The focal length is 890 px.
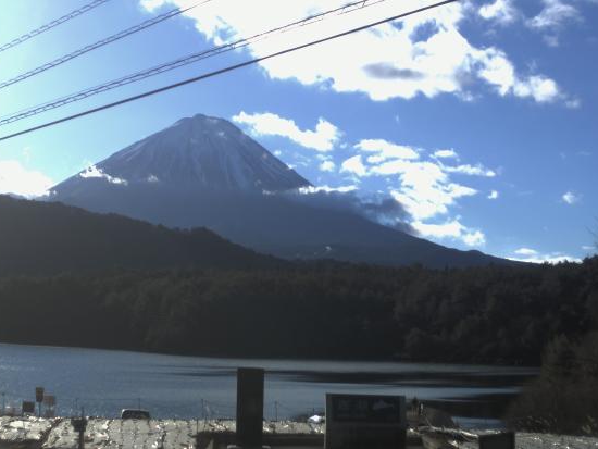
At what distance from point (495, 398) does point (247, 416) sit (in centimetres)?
5072

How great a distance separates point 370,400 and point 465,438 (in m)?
2.89

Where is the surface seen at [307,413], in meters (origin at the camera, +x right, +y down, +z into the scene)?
(0.43, 10.00, 46.95)

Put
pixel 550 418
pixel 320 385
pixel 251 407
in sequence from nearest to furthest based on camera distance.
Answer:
pixel 251 407
pixel 550 418
pixel 320 385

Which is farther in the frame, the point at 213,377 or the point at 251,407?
the point at 213,377

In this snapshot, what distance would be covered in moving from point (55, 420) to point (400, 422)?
8.57m

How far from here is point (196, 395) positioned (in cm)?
5636

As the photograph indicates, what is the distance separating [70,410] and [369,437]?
31.4m

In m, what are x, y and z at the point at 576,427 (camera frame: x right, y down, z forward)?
(10.64, 7.79, 34.27)

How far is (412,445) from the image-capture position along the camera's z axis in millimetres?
19494

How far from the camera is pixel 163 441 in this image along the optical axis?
1835cm

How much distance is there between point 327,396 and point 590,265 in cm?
6337

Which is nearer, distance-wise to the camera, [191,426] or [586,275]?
[191,426]

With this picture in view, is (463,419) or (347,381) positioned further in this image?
(347,381)

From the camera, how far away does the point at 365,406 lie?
18.5 meters

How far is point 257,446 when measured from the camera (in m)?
18.4

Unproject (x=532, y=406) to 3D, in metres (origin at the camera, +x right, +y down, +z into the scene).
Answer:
(11.84, 9.22, 45.39)

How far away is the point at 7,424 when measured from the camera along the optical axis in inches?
801

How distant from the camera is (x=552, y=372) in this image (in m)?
47.9

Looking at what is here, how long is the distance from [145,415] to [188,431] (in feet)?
52.1

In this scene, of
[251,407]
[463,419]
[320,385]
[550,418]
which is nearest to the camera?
[251,407]

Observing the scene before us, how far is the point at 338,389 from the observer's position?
212 ft

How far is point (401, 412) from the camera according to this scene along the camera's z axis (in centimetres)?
1883
